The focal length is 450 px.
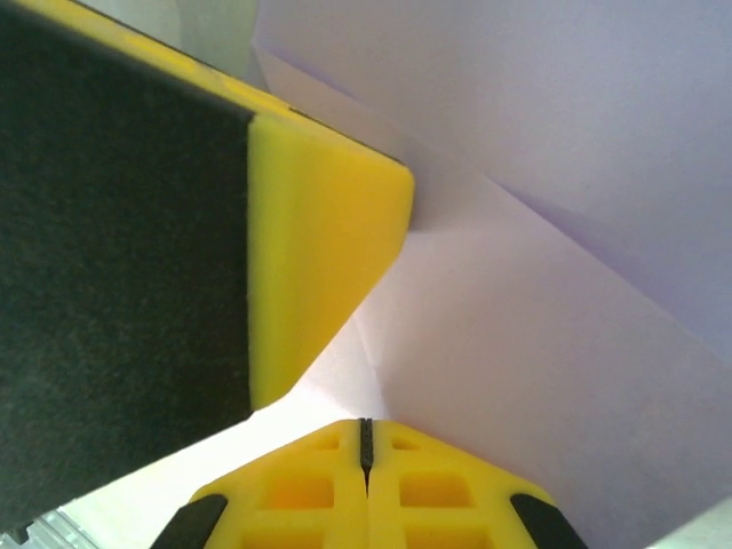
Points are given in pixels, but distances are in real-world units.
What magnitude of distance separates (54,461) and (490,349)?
0.066m

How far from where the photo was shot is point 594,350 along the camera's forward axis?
0.238 feet

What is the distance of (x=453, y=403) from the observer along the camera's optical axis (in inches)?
3.58

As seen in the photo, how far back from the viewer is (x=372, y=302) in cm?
9.2

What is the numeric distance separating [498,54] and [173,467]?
17.1cm

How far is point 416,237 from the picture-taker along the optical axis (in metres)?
0.081

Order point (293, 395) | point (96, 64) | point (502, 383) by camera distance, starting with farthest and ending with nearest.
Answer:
point (293, 395)
point (502, 383)
point (96, 64)

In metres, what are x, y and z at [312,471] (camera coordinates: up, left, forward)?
(-0.031, 0.008, 0.071)

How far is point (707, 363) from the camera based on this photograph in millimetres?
65

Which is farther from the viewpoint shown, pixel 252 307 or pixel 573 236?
pixel 573 236

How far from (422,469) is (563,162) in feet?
0.168

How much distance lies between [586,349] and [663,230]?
2.2 centimetres

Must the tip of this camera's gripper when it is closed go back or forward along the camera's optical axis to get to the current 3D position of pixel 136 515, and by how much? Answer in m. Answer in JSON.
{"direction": "forward", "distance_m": 0.113}

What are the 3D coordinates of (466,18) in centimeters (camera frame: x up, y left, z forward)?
(3.7, -1.5, 6.4)

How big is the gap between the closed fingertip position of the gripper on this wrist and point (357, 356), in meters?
0.019

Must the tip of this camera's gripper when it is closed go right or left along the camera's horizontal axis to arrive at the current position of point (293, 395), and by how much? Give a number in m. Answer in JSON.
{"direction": "left", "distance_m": 0.019}

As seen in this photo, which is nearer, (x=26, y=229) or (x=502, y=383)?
(x=26, y=229)

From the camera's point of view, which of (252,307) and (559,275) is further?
(559,275)

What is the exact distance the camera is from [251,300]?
0.046 meters

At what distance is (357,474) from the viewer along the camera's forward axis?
69mm

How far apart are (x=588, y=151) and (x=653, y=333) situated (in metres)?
0.029

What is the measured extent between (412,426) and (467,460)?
0.090 feet

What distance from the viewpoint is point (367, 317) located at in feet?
0.307

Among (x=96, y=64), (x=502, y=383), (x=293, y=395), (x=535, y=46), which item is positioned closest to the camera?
(x=96, y=64)

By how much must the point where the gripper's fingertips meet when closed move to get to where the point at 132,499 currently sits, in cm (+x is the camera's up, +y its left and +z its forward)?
(-6.6, 10.5, 10.8)

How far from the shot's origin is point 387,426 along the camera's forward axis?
0.086 m

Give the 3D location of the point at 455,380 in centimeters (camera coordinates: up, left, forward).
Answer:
(-2.1, -1.9, 8.8)
